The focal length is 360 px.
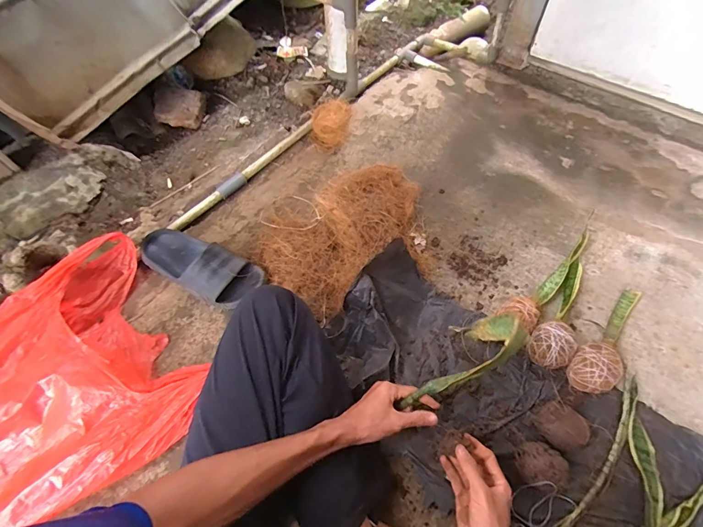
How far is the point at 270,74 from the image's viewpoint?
3.789 feet

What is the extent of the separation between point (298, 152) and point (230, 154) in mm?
181

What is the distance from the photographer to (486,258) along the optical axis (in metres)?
0.765

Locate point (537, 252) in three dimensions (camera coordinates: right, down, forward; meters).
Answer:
(0.394, -0.024, 0.773)

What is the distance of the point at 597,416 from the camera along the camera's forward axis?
1.938ft

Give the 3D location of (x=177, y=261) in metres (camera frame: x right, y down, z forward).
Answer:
(-0.363, -0.003, 0.760)

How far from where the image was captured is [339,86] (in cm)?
108.2

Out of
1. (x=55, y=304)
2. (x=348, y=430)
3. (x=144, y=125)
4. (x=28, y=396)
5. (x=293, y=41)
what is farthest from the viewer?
(x=293, y=41)

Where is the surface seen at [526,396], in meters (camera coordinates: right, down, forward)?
(0.293, 0.223, 0.610)

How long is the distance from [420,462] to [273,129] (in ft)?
2.871

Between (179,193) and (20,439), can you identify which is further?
(179,193)

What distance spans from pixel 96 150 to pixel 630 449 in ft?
3.852

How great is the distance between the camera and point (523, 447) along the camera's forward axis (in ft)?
1.821

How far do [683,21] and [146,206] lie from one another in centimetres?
131.5

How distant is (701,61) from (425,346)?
3.163ft

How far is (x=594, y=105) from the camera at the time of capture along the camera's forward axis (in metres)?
1.003

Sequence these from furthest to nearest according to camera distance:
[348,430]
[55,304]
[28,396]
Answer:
[55,304], [28,396], [348,430]

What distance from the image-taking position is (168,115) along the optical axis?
3.325 ft

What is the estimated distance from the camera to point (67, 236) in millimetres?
741

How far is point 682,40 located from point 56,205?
57.32 inches

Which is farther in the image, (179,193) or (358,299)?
(179,193)

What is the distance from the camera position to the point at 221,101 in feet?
3.446
